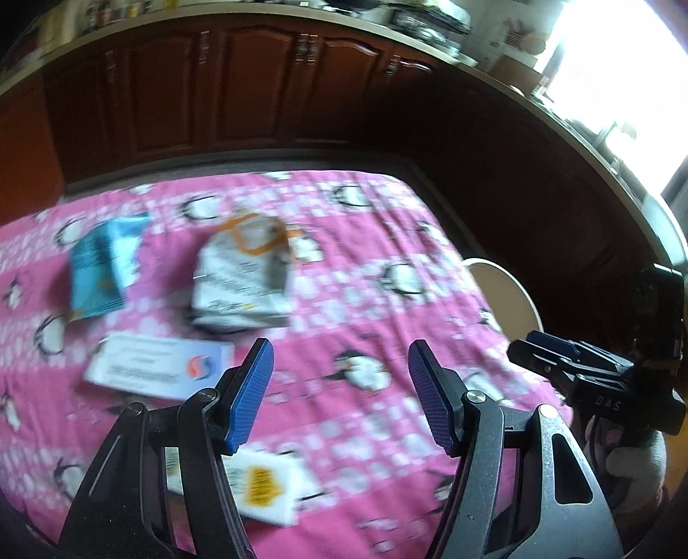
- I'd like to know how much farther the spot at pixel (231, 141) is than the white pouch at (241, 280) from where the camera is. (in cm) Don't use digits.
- eighty-three centimetres
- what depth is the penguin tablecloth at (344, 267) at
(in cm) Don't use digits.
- twenty-eight centimetres
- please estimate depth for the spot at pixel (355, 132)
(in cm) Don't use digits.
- one hundred twenty-six centimetres
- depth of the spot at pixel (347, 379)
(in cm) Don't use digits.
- twenty-one centimetres
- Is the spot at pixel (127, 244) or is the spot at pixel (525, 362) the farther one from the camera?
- the spot at pixel (127, 244)
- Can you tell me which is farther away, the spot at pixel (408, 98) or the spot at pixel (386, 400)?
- the spot at pixel (408, 98)
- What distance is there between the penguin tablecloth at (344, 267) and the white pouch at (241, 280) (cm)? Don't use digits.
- eleven centimetres
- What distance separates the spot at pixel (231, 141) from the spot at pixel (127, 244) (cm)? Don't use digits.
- one hundred ten centimetres
